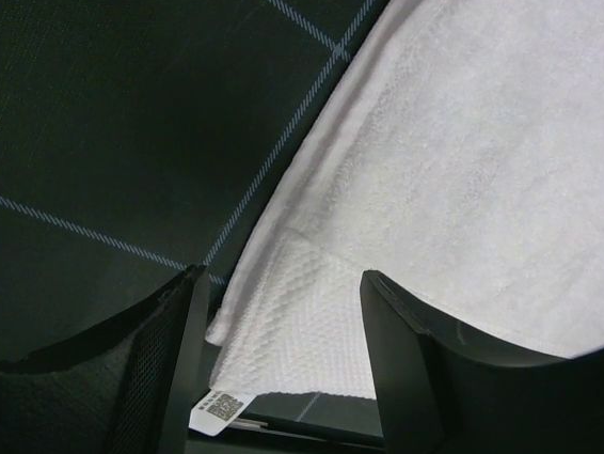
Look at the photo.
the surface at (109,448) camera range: 6.8 centimetres
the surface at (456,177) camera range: 20.3 centimetres
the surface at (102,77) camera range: 13.7 centimetres
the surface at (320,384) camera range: 22.8 centimetres
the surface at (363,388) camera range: 25.1 centimetres
